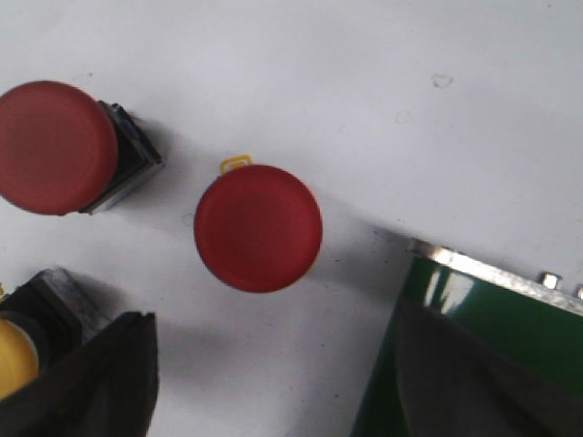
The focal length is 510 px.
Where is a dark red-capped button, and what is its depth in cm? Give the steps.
Pixel: (49, 139)
Edges: (19, 206), (77, 89)
Apparent size = sqrt((77 - 19)**2 + (206 - 89)**2) = 131 px
Actual size ~ 3.7 cm
Distance from the camera = focal length * actual size / apparent size = 510 * 3.7 / 131 = 14.4 cm
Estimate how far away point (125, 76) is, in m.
0.220
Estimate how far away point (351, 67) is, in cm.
22.5
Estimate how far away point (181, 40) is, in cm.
22.1
